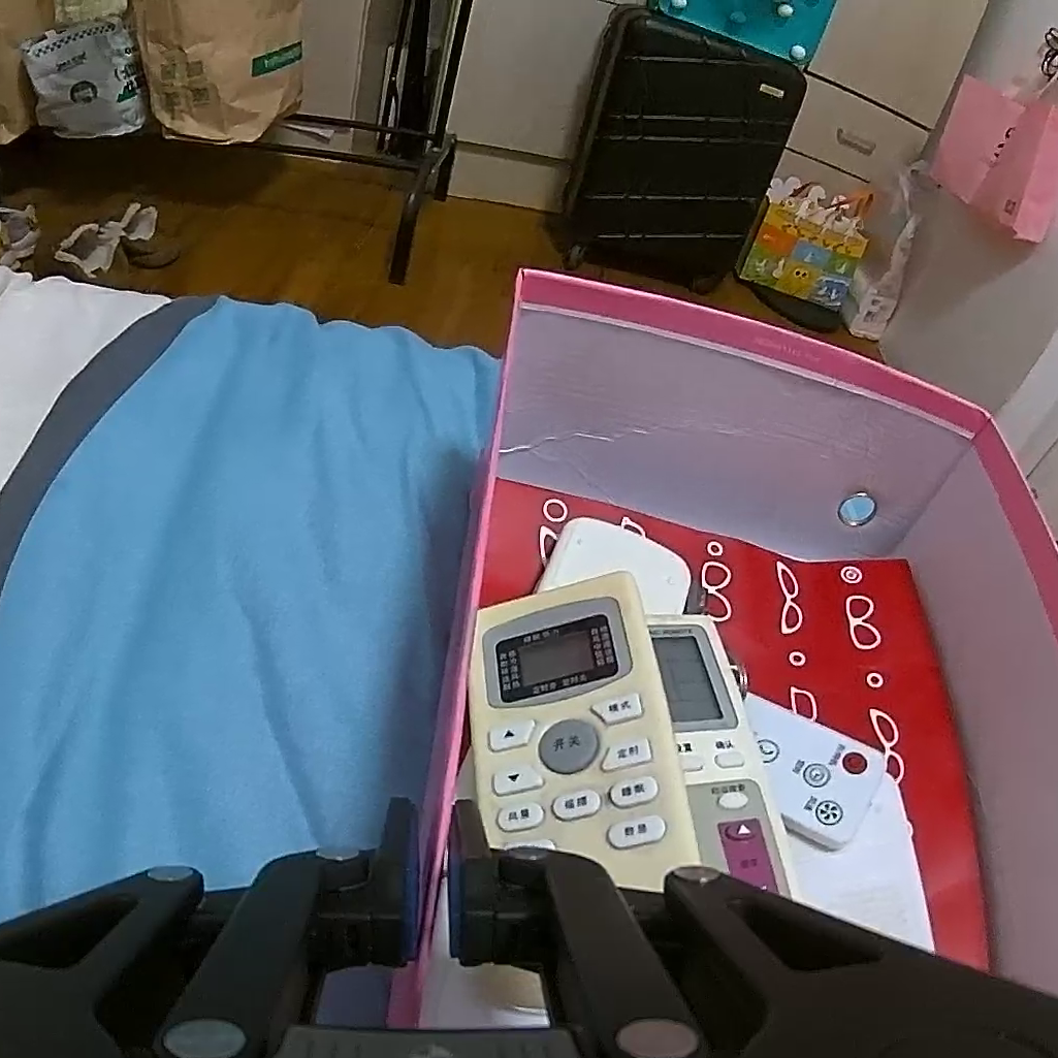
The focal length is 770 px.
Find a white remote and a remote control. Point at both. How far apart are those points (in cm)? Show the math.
White remote: pixel (826, 775), depth: about 22.4 cm
Remote control: pixel (568, 710), depth: about 20.4 cm
Difference across the image: about 9.6 cm
Depth difference = 22.4 - 20.4 = 2.0 cm
Distance = sqrt(difference across the image^2 + depth difference^2) = sqrt(9.6^2 + 2.0^2) = 9.8 cm
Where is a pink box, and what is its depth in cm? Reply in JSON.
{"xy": [665, 407], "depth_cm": 27.8}
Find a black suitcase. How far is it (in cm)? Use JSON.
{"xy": [687, 123], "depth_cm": 106.0}
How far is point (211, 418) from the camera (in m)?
0.326
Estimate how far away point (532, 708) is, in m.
0.208
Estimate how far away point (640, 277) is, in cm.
134.4
